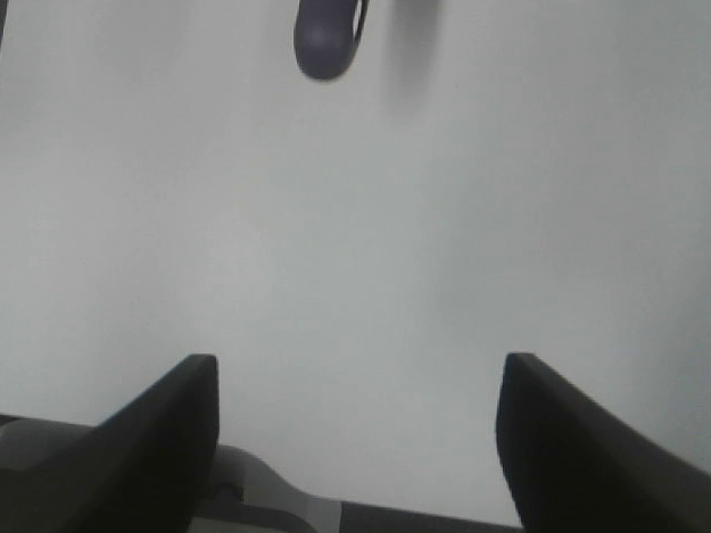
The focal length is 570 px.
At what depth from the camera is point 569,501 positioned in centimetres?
8.9

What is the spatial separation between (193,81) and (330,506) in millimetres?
296

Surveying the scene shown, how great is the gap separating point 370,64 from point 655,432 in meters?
0.301

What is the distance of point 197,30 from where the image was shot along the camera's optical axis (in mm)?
379

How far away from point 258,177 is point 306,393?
147 millimetres

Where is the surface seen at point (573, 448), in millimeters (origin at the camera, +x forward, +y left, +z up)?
(87, -33, -27)

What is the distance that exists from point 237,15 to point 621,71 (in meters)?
0.255

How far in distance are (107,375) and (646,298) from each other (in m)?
0.357

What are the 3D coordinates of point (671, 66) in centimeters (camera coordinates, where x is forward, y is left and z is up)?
(36.4, -20.3, 12.9)

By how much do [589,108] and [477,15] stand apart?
9.5 centimetres

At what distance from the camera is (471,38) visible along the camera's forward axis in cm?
37.0

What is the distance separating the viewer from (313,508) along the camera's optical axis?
15.07 inches

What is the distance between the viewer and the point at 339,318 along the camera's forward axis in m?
0.379

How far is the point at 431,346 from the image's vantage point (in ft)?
1.233

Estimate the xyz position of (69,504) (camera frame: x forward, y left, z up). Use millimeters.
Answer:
(67, 33, -27)

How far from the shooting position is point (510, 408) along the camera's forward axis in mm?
113

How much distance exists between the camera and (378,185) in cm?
37.5

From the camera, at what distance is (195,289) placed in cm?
38.3
